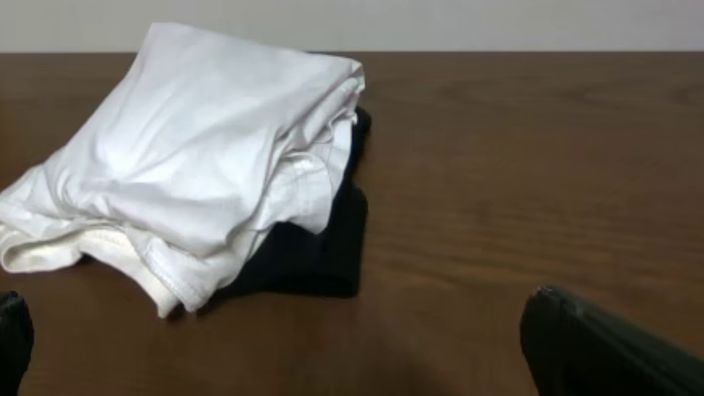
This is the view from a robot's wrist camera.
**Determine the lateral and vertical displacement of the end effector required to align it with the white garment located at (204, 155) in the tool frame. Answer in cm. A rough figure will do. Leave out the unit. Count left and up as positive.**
[4, -8]

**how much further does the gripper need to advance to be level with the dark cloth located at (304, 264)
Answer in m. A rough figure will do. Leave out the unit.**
0.16

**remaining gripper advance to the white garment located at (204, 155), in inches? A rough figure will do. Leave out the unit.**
8

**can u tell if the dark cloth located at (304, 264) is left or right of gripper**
right

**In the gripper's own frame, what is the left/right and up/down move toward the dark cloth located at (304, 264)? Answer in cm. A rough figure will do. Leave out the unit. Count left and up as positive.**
[-1, -13]

